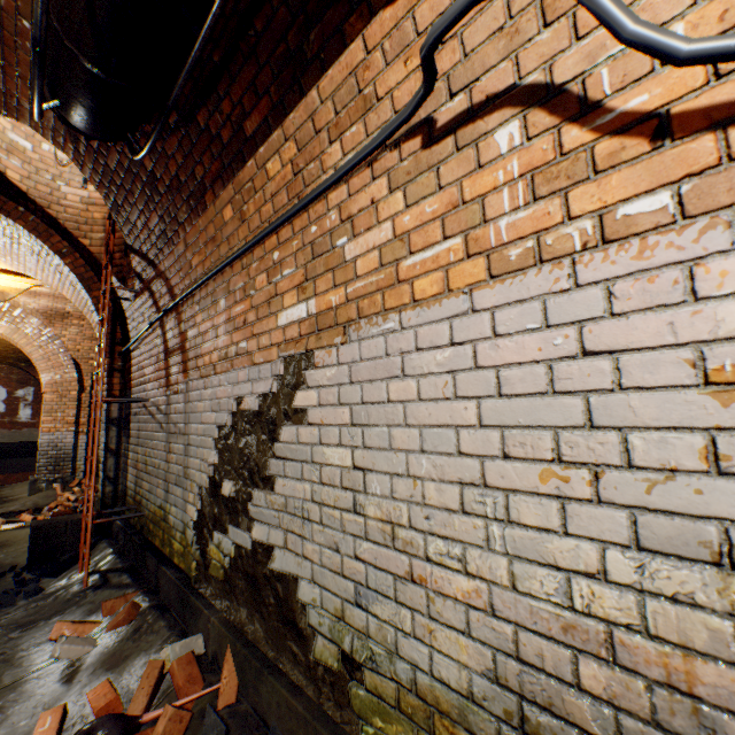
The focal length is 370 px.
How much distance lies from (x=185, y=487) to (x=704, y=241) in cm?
354

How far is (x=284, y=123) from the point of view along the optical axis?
1901mm

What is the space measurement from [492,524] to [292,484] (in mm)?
1122

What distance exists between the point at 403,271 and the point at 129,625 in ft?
11.1

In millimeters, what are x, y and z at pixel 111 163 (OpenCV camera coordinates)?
(-2256, -1799, 3244)

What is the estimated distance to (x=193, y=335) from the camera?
3.18 metres

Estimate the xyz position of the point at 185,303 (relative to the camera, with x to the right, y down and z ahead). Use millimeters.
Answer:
(-1635, -572, 3301)

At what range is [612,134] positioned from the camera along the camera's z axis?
93cm

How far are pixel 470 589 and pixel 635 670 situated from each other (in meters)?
0.43

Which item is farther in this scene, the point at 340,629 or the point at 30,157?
the point at 30,157

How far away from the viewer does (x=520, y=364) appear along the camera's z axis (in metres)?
1.08

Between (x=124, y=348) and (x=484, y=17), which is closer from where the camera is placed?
(x=484, y=17)

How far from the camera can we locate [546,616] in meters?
0.99

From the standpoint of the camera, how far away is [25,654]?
284 cm

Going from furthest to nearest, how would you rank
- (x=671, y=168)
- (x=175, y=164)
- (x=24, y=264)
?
(x=24, y=264) > (x=175, y=164) > (x=671, y=168)

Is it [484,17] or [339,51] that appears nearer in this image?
[484,17]

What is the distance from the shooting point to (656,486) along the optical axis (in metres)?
0.84

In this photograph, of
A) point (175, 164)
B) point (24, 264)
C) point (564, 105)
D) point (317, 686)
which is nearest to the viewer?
point (564, 105)

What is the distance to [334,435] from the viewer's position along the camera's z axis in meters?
1.70

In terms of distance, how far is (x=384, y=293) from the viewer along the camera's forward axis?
150cm

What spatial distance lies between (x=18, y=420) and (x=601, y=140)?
27.0 m

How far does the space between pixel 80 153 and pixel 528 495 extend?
4.50 m

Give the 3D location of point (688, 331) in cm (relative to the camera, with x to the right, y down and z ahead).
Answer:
(71, -8, 81)
